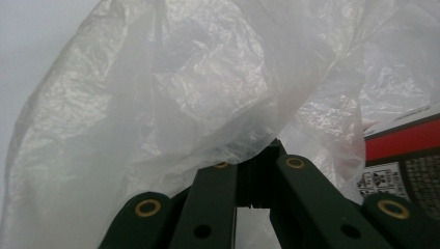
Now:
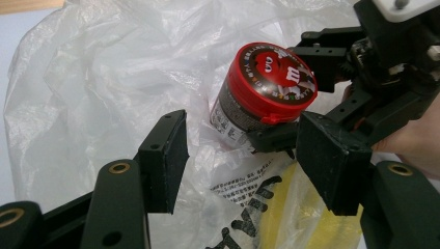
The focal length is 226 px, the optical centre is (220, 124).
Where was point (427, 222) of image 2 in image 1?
on the gripper
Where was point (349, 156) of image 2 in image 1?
on the gripper
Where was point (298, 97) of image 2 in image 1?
out of view
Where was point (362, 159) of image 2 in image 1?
on the gripper
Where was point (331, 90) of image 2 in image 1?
out of view
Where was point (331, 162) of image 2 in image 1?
on the gripper
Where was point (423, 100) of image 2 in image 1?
out of view
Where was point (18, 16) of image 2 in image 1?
out of view
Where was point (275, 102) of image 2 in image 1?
out of view
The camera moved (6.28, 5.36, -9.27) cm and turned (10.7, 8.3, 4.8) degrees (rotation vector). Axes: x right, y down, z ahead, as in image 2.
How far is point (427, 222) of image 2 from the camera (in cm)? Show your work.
In image 1: it moves with the camera, so can't triangulate
Depth by eye ≈ 4.8 cm
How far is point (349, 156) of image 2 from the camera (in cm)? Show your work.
In image 1: it moves with the camera, so can't triangulate
Depth by eye ≈ 6.6 cm
